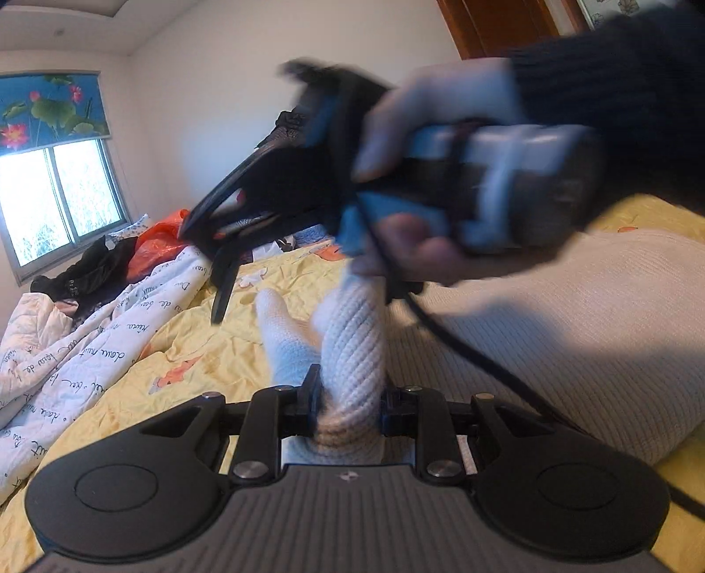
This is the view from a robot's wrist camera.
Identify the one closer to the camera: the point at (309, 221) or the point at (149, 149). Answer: point at (309, 221)
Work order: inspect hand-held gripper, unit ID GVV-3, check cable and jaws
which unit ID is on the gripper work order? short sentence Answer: The unit ID on the work order is GVV-3.
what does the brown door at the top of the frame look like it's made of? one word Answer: Wood
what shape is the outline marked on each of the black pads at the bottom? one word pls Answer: Oval
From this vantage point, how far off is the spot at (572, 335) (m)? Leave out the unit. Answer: 0.174
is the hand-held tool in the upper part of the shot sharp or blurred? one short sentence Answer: The hand-held tool is blurred.
